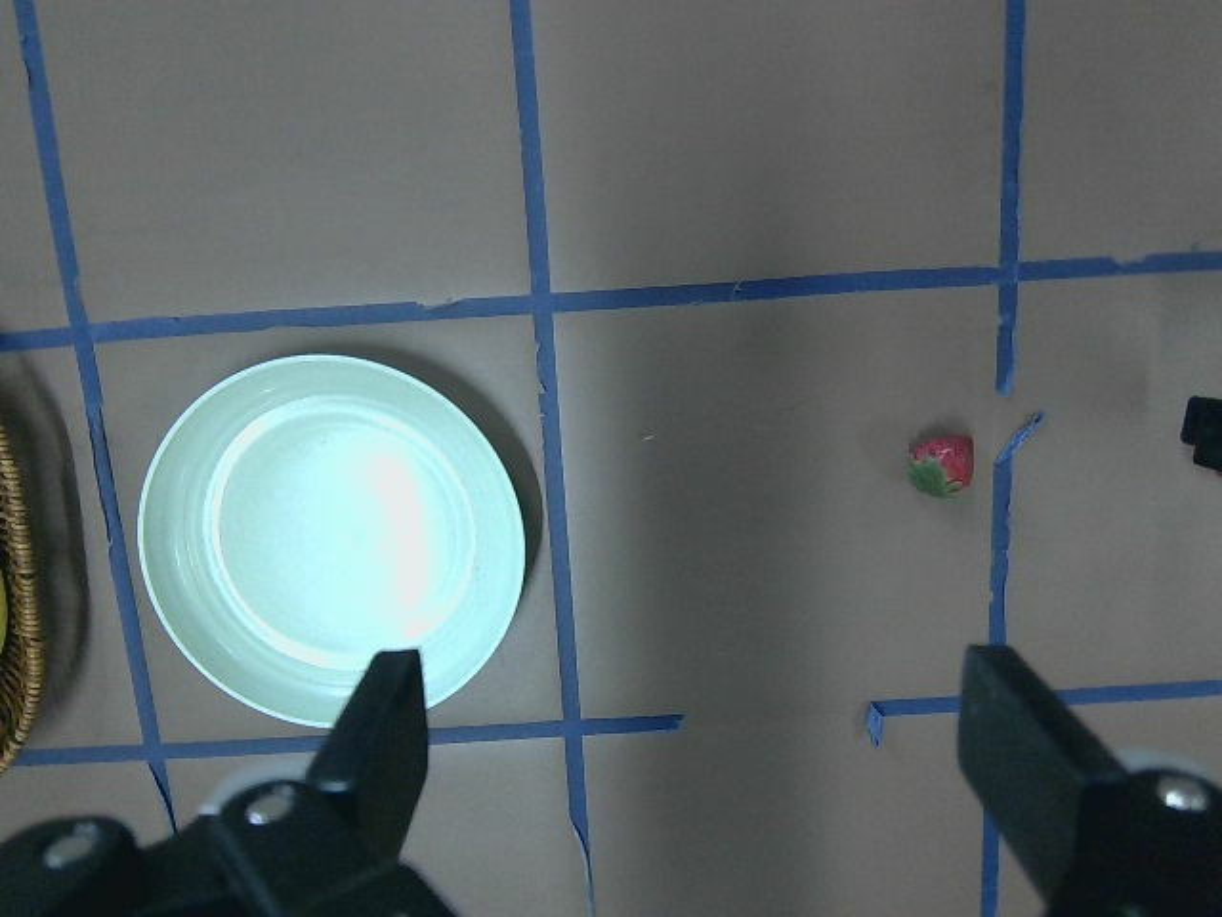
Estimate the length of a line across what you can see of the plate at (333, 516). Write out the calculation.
Real size ≈ 19.6 cm
Opposite edges: (144, 574), (515, 500)
Apparent size = √((515 − 144)² + (574 − 500)²) = 378 px
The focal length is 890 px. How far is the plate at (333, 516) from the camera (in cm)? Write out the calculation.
Depth = focal length × real size / apparent size = 890 × 19.6 / 378 = 46.1 cm
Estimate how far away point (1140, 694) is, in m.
0.505
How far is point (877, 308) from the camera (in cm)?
45.8
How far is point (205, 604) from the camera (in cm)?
47.5
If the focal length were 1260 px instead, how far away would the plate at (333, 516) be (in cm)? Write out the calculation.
Depth = focal length × real size / apparent size = 1260 × 19.6 / 378 = 65.3 cm
